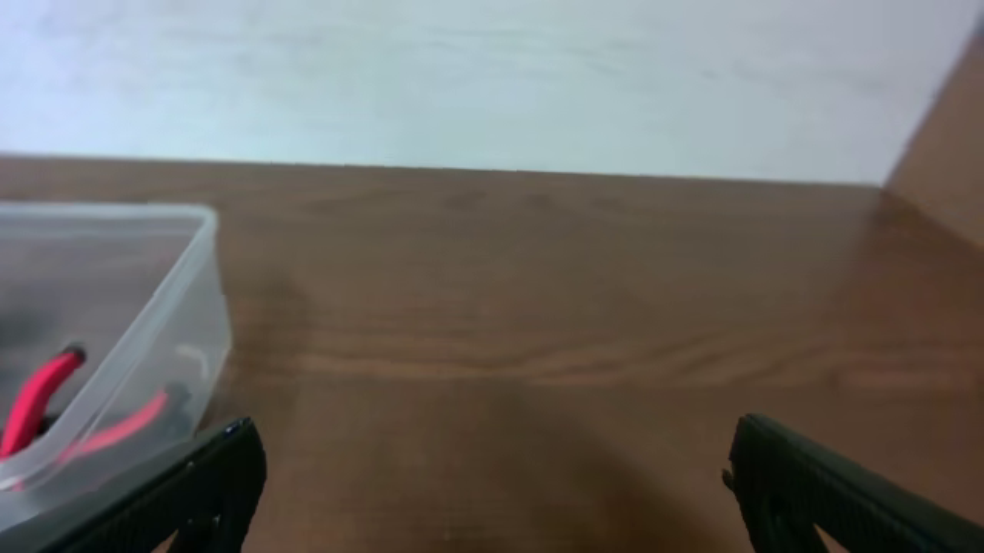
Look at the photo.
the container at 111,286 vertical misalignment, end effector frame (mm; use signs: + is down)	70
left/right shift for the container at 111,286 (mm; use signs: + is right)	-248
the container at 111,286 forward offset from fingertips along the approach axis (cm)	21.7
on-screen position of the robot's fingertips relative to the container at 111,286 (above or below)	below
